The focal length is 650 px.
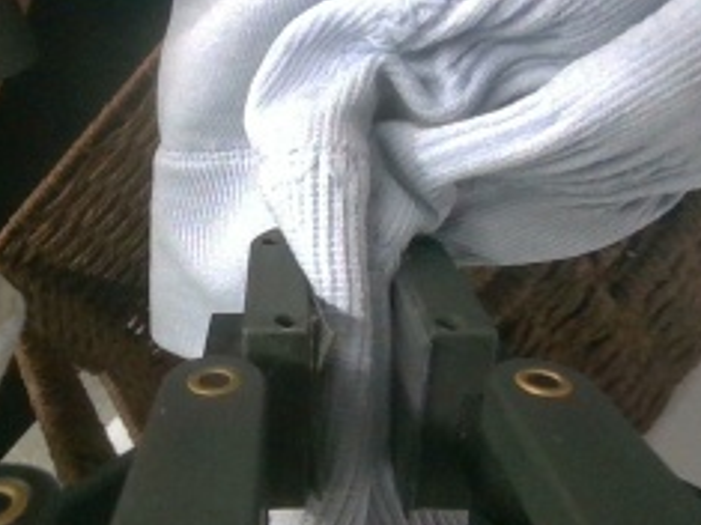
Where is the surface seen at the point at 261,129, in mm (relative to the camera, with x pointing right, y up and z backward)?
(-13, 19, -94)

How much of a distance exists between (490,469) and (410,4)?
60 mm

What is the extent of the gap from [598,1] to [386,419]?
63 millimetres

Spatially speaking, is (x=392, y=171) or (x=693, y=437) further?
(x=693, y=437)

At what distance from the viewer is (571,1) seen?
0.089 m

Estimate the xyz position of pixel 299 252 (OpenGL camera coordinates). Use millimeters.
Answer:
(-7, 2, -91)

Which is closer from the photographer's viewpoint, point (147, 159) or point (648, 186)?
point (648, 186)

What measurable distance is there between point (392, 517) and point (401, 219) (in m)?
0.041

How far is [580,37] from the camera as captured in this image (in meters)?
0.093

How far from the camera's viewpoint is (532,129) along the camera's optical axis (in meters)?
0.092

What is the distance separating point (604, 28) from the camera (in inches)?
3.61

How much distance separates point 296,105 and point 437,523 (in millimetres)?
61

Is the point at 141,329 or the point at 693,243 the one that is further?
the point at 141,329

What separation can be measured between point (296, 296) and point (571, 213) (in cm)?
4.8

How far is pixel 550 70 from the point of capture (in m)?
0.096

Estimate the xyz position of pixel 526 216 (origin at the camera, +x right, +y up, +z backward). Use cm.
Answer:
(2.7, 0.7, -10.6)

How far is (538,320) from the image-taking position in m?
0.167

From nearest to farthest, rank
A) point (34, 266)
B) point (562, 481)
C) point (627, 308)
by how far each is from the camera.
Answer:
point (562, 481) < point (627, 308) < point (34, 266)

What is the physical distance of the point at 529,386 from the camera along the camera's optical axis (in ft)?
0.240

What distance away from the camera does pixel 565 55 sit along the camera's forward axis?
95 millimetres

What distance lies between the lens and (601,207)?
0.106 m

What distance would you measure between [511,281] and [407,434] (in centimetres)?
6.4

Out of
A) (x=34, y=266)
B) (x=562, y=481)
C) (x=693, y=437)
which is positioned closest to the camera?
(x=562, y=481)
